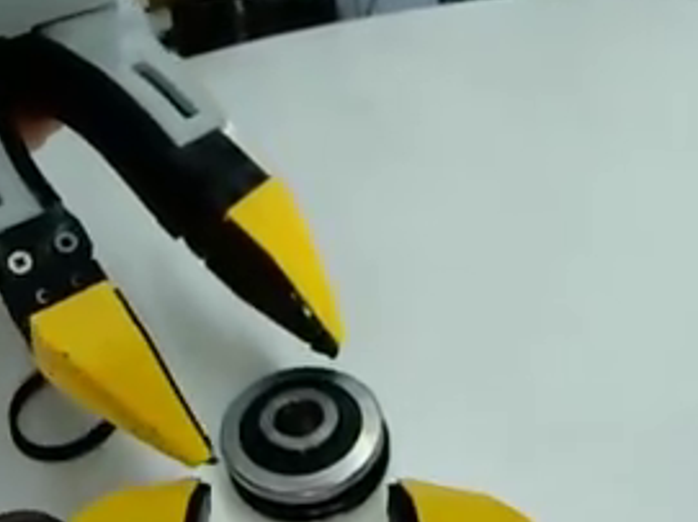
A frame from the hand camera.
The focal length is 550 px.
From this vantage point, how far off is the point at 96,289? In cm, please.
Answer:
Around 11.3cm.
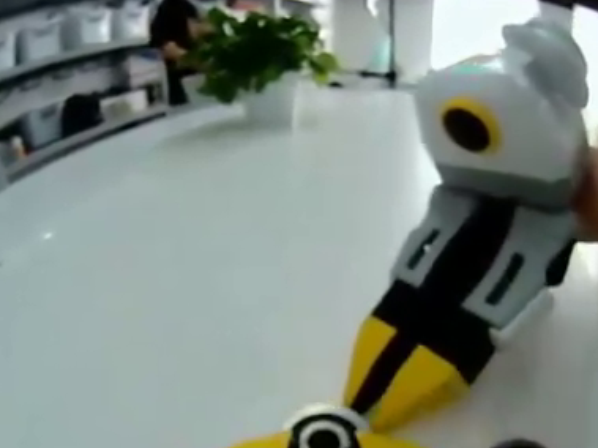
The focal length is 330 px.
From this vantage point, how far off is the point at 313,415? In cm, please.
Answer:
Around 12.0cm.
